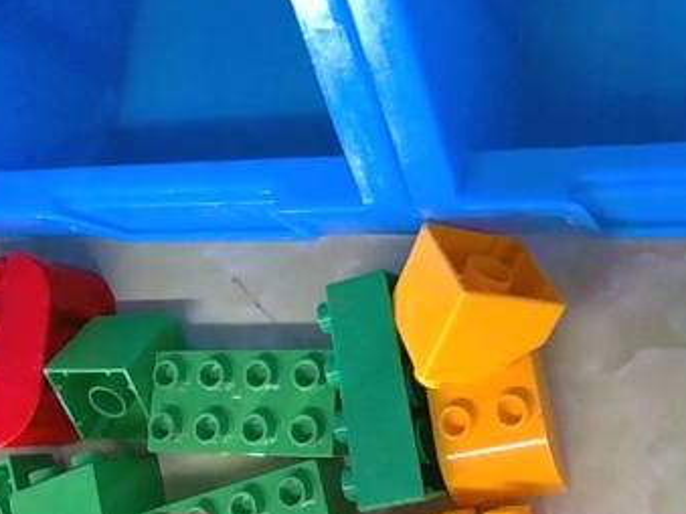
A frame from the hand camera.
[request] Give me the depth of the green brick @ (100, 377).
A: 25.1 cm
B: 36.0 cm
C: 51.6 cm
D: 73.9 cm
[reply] A: 25.1 cm
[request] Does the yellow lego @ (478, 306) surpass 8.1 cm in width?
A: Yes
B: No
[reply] B: No
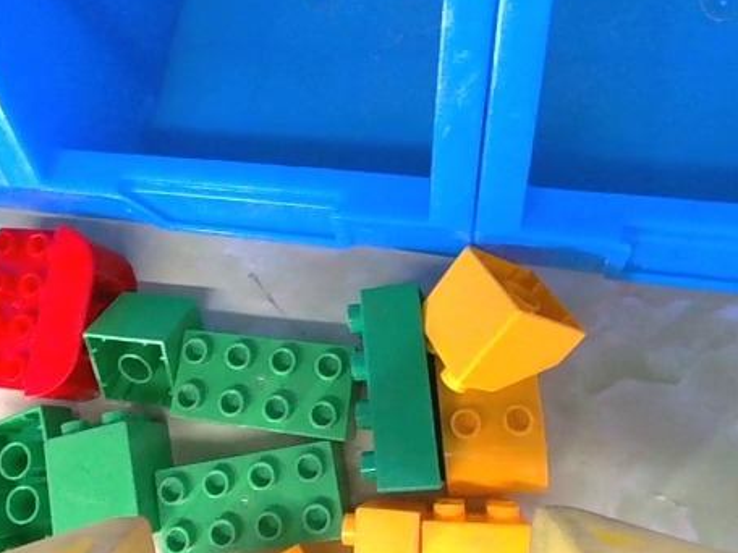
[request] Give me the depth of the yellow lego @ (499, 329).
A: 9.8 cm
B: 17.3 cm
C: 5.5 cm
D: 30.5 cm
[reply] B: 17.3 cm
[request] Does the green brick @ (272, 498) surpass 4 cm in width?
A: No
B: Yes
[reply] A: No
